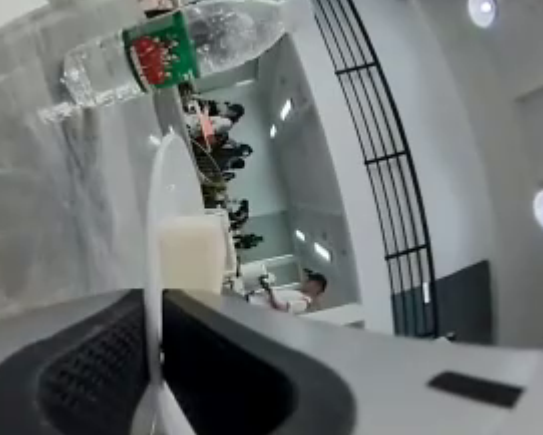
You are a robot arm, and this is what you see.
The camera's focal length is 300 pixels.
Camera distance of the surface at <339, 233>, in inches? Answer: Looks like 205.6 in.
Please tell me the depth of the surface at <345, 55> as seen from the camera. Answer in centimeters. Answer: It's about 469.3 cm away.
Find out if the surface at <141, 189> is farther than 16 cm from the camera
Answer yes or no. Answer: Yes
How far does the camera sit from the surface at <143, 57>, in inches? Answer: Approximately 7.9 in.
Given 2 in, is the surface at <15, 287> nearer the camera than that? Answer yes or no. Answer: No
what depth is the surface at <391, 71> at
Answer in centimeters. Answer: Around 479.7 cm.
